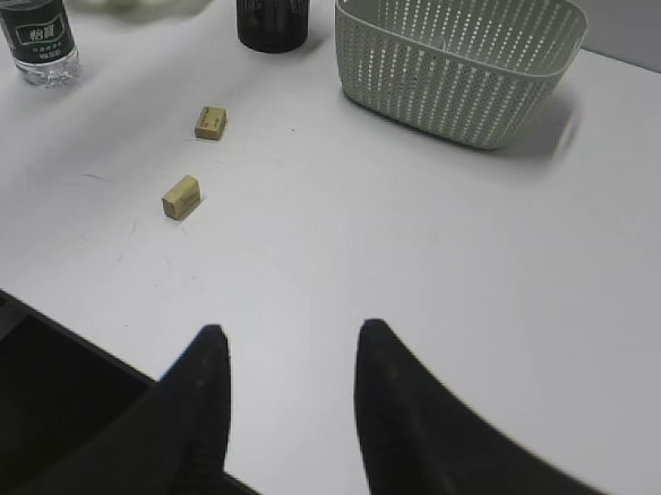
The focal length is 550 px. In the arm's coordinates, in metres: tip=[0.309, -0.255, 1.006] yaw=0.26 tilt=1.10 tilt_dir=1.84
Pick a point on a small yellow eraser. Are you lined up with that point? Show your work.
Small yellow eraser: pixel (181, 198)
Going straight down, the gripper lands: below the picture
Error right in the picture: about -0.085 m
Error up in the picture: about 0.248 m
Picture right, in the arm's axes = (cos(yaw), sin(yaw)) = (cos(0.26), sin(0.26)) = (0.966, 0.257)
Picture up, in the arm's axes = (-sin(yaw), cos(yaw)) = (-0.257, 0.966)
Move = error right * picture right + error up * picture up = -0.085 * (0.966, 0.257) + 0.248 * (-0.257, 0.966) = (-0.146, 0.218) m
Target = tip + move = (0.309, -0.255) + (-0.146, 0.218) = (0.163, -0.037) m
Distance to move = sqrt((-0.146)^2 + 0.218^2) = 0.262 m
Lined up (within 0.02 m)? 0.262 >= 0.02, so no
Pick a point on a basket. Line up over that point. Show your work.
Basket: pixel (461, 70)
Going straight down, the gripper lands: below the picture
Error right in the picture: about 0.138 m
Error up in the picture: about 0.335 m
Picture right, in the arm's axes = (cos(yaw), sin(yaw)) = (cos(0.26), sin(0.26)) = (0.966, 0.257)
Picture up, in the arm's axes = (-sin(yaw), cos(yaw)) = (-0.257, 0.966)
Move = error right * picture right + error up * picture up = 0.138 * (0.966, 0.257) + 0.335 * (-0.257, 0.966) = (0.047, 0.359) m
Target = tip + move = (0.309, -0.255) + (0.047, 0.359) = (0.356, 0.104) m
Distance to move = sqrt(0.047^2 + 0.359^2) = 0.362 m
Lined up before the move (within 0.02 m)? 0.362 >= 0.02, so no
